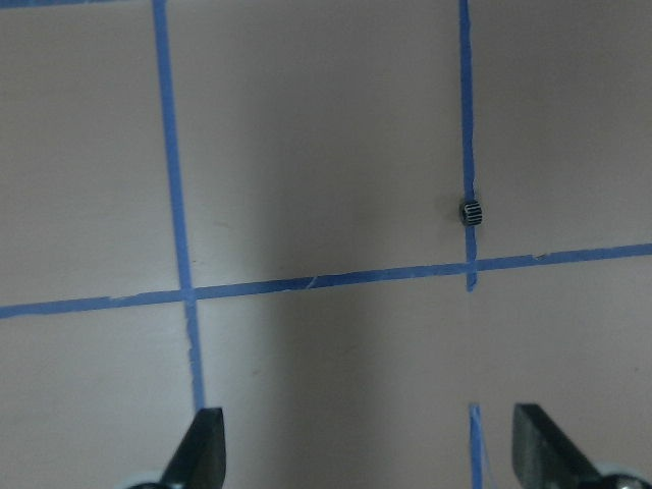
**Question:** What is the forward (approach-axis) distance from the jaw tips to the bearing gear at (470, 212)? Use a full sentence.
**Answer:** Moving straight along its axis, the tool tip reaches the level of the bearing gear at (470, 212) after 24.7 centimetres.

**Question:** Which way must you shift to be aligned with the bearing gear at (470, 212): left or right? Use a full sentence.
**Answer:** To line up with the bearing gear at (470, 212), the gripper must shift right.

